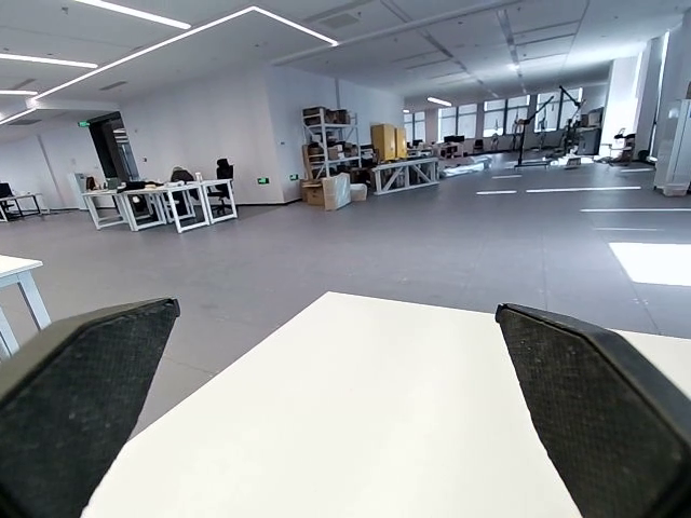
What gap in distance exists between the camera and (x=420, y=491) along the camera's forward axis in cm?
27.7

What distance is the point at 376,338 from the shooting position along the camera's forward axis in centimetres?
49.8

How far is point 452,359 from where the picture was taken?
1.427 feet

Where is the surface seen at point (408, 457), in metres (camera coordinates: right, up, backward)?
(0.059, -0.164, -0.309)

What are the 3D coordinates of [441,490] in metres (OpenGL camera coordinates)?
(0.080, -0.175, -0.277)

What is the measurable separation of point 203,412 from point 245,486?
12.4 centimetres

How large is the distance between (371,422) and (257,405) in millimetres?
139

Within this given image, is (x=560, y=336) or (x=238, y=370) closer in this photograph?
(x=560, y=336)

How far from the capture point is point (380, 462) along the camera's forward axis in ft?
1.01

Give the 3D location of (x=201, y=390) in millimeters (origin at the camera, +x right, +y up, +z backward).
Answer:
(-186, -139, -425)

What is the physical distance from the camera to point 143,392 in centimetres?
8.2

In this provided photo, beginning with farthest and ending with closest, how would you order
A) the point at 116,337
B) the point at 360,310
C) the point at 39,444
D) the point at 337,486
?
the point at 360,310 > the point at 337,486 > the point at 116,337 > the point at 39,444

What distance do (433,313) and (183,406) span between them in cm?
39.0

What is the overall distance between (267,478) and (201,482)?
6.2cm

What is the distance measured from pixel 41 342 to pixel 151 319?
2.5 cm

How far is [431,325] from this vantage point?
51.9 cm

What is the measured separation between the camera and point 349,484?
0.29m

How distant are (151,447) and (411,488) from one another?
27.0 cm

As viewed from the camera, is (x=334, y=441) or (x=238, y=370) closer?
(x=334, y=441)

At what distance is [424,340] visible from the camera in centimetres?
48.2

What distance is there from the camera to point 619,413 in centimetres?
5.6

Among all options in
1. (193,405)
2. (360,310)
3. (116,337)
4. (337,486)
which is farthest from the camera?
(360,310)

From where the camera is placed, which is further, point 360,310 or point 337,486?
point 360,310
